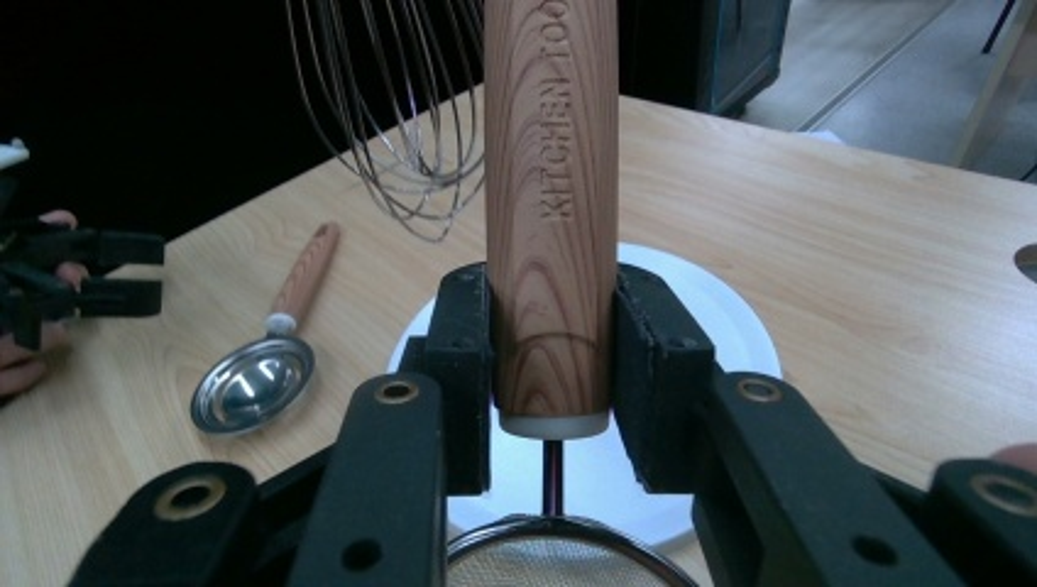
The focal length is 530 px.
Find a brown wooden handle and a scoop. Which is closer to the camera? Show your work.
Brown wooden handle: at (551, 52), depth ≈ 9.1 cm
Scoop: at (253, 385), depth ≈ 30.8 cm
Comparison: 9.1 < 30.8
Closer to the camera: brown wooden handle
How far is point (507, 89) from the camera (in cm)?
9.4
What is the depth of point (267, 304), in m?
0.381
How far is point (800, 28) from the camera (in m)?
2.426
